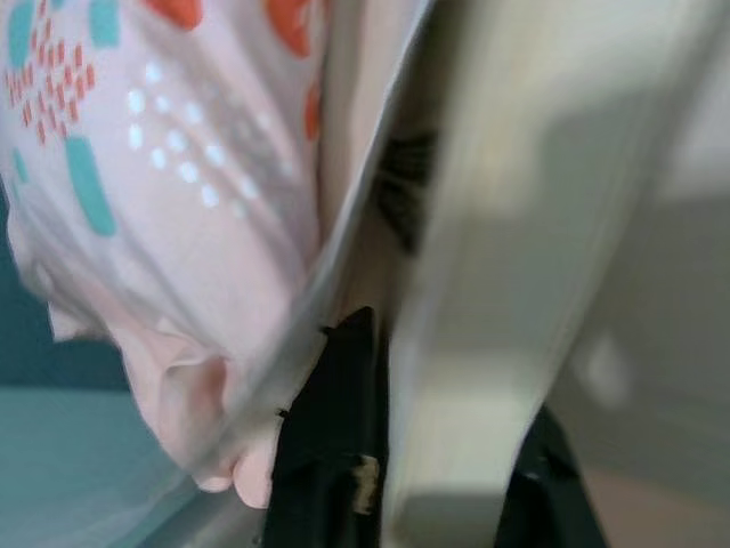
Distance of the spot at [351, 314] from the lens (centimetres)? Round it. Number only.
9

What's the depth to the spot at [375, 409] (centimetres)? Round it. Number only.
7

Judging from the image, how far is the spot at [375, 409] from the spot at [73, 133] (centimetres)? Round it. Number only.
17

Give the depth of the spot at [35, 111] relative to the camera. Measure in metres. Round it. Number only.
0.19

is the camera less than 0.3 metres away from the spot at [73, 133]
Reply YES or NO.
YES

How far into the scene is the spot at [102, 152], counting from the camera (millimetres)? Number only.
172

